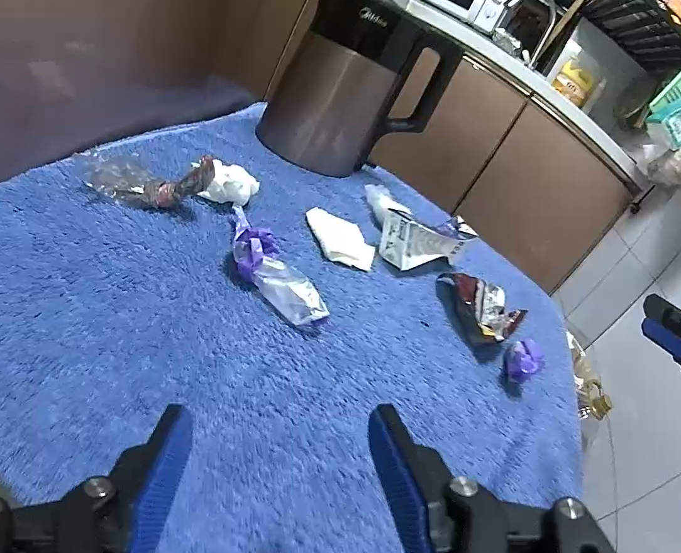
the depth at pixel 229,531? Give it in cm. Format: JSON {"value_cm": 15.0}
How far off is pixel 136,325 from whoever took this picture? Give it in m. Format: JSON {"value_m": 0.207}
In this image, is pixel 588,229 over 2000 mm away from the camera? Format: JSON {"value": false}
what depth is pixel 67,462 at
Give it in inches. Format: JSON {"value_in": 5.2}
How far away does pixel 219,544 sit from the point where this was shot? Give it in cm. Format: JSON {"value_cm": 14.3}
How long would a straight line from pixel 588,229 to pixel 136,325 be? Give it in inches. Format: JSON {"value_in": 50.1}
